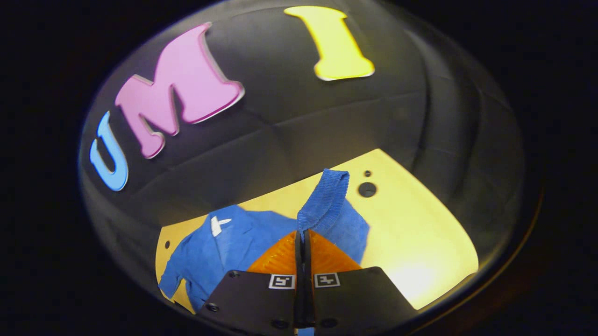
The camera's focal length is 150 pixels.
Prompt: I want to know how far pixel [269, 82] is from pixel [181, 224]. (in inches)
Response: 27.7

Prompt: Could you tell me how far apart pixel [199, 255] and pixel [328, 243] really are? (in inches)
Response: 18.3

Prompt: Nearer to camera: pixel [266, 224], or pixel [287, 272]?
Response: pixel [287, 272]

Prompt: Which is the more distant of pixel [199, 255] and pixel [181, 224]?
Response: pixel [181, 224]

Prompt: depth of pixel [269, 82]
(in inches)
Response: 9.3

